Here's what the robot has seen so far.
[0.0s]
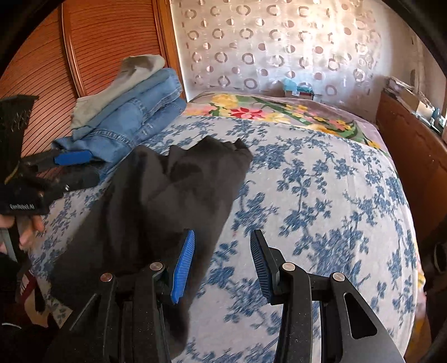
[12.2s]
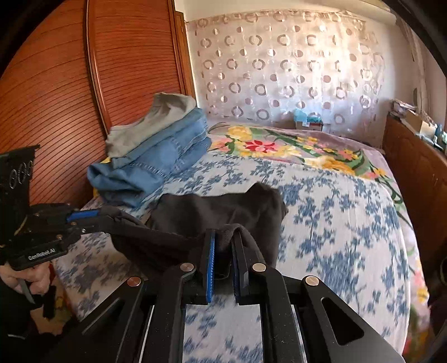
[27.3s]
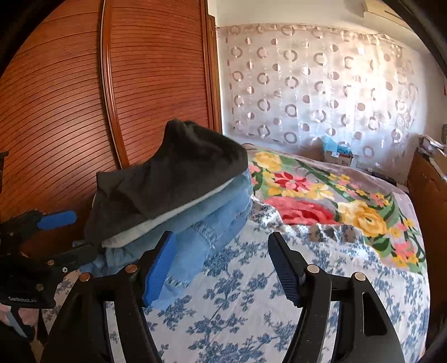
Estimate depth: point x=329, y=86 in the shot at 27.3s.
1.257 metres

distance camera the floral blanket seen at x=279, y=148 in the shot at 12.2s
1.057 metres

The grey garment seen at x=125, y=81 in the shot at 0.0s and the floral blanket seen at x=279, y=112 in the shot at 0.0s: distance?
0.981 metres

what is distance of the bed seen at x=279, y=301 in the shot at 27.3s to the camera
0.198 metres

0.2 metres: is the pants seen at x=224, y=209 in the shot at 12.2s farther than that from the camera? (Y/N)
Y

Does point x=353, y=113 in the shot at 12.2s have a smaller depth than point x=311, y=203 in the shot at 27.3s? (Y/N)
N

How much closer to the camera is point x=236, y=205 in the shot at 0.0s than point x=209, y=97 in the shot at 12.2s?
1.883 metres

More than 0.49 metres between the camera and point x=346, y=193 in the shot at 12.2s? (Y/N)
N

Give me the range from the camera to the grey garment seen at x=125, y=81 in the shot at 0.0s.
0.232 metres

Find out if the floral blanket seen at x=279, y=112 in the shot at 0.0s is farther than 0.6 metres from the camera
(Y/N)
Y

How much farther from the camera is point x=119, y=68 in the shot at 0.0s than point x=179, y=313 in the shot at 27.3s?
0.475 metres

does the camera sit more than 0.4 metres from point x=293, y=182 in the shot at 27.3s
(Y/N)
Y

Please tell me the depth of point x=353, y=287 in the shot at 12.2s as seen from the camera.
0.147 metres

